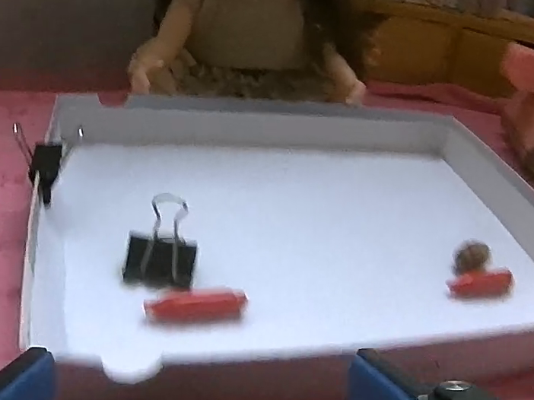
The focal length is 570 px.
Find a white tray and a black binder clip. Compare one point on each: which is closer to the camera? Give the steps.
White tray: pixel (483, 349), depth ≈ 21.7 cm
Black binder clip: pixel (161, 257), depth ≈ 26.6 cm
Depths: 21.7 < 26.6
Closer to the camera: white tray
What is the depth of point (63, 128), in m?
0.363
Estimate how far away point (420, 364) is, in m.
0.213
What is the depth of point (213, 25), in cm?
41.8
